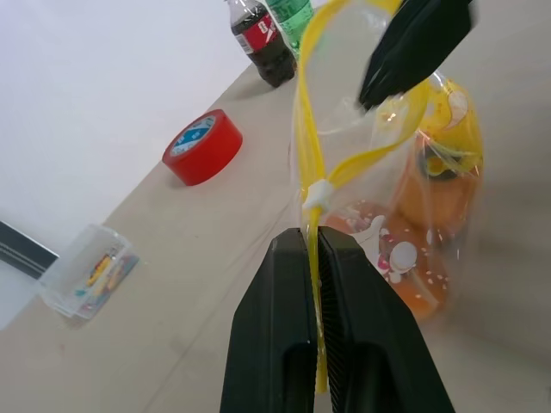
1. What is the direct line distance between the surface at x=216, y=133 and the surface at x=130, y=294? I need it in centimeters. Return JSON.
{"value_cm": 21.6}
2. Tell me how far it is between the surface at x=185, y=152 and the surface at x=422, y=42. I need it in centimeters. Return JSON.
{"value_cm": 36.7}
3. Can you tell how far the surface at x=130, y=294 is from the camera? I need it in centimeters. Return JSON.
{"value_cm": 35.4}
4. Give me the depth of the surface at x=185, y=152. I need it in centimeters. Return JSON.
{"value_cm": 43.1}
